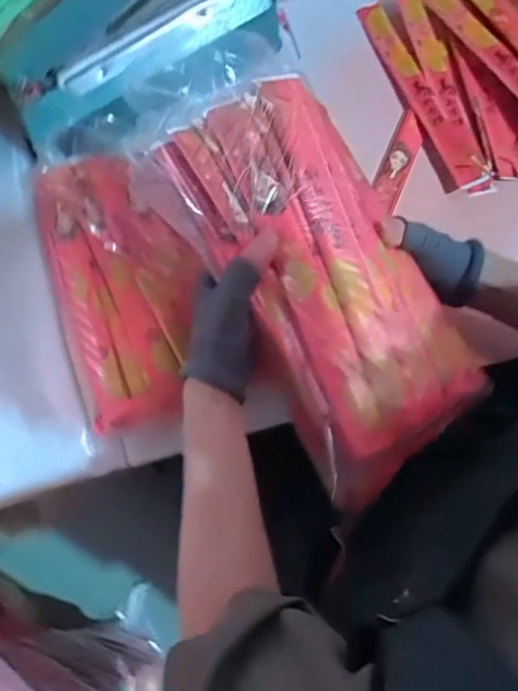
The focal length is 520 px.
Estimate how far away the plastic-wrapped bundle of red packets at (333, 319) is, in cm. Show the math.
Endpoints: (206, 112), (418, 447)
Physical size ≈ 29.9 cm
Size in the image = √((418 − 206)² + (447 − 112)²) = 396 px
Distance from the camera = focal length × physical size ÷ size in the image = 520 × 29.9 ÷ 396 = 39.3 cm
